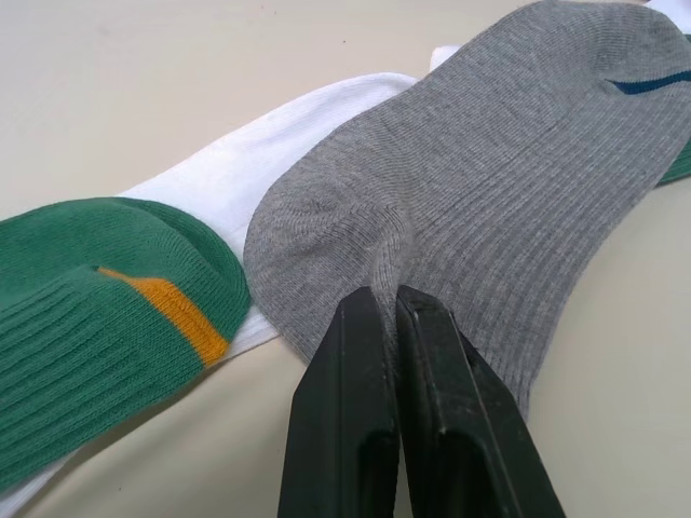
From the camera, how far is the spot at pixel (x=542, y=163)?
Answer:
5.1in.
From the camera, how far is the grey sock located at (x=507, y=162)?
Answer:
5.0in.
From the camera, how far is the spot at pixel (x=495, y=231)?
Answer:
4.5in.
From the camera, how far is the spot at pixel (x=464, y=406)?
Answer:
2.3in.
From the camera, how far is the white sock located at (x=271, y=162)?
Answer:
5.4in.
From the camera, how far is the spot at pixel (x=425, y=246)?
Answer:
4.3in.
